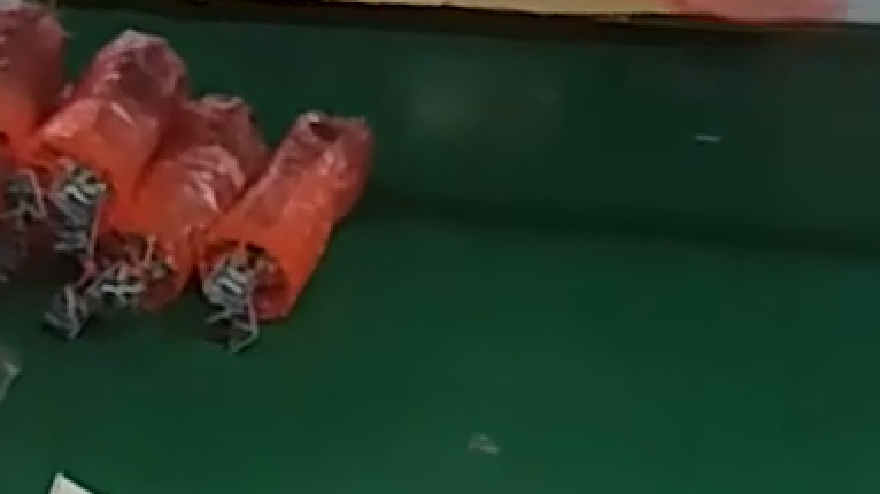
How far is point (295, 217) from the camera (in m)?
0.570
